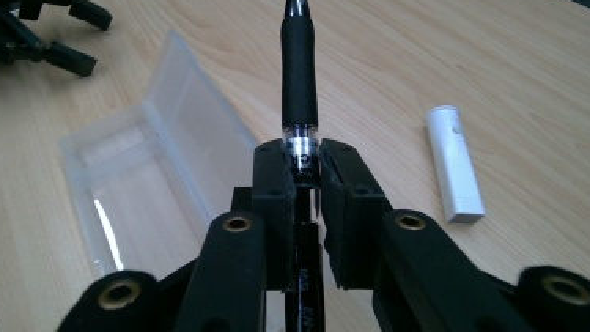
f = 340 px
In the real world, how long is the white cap-like tube, in cm?
8.8 centimeters

Of the two, the white cap-like tube and the black pen, which is closest to the camera?
the black pen

